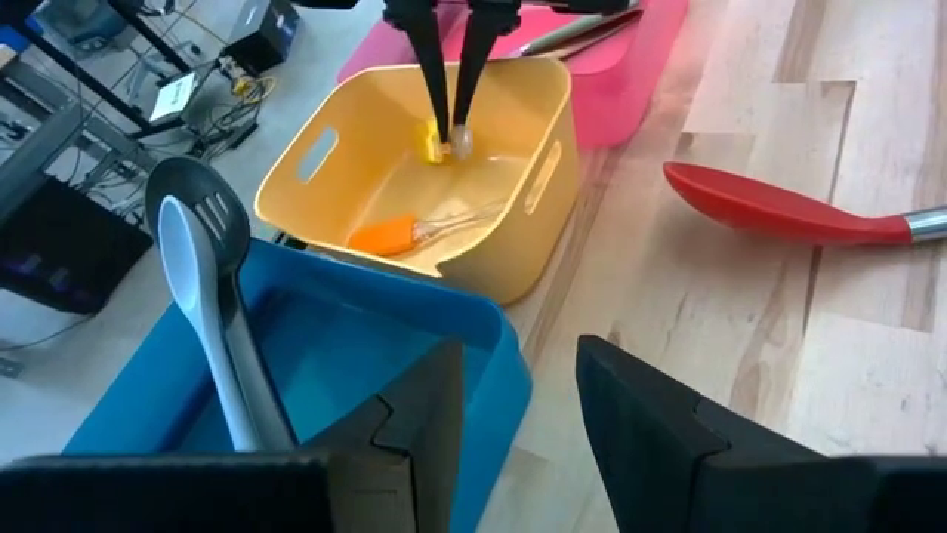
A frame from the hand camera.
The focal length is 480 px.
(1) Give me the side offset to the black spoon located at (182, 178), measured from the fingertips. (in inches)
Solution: Something like 8.8 in to the left.
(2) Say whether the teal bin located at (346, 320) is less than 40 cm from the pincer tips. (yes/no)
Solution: yes
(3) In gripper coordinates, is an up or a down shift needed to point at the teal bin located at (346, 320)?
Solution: The gripper should go down.
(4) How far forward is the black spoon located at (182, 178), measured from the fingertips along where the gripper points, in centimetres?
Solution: About 24.7 cm, forward only.
